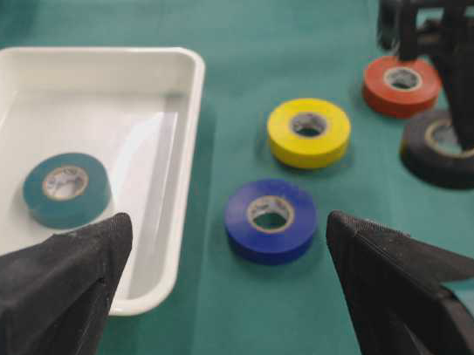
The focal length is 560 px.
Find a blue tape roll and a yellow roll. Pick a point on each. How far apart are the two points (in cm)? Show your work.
Blue tape roll: at (260, 244), depth ≈ 42.8 cm
Yellow roll: at (309, 130), depth ≈ 52.7 cm
Gap across the image ≈ 11.5 cm
Depth gap = 52.7 - 42.8 = 9.9 cm
Straight-line distance = sqrt(gap across the image^2 + depth gap^2) = sqrt(11.5^2 + 9.9^2) = 15.2 cm
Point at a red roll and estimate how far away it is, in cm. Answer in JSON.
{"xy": [400, 89], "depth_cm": 53.5}
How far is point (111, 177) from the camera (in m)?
0.50
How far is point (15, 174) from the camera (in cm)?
50.9
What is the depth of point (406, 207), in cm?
46.7
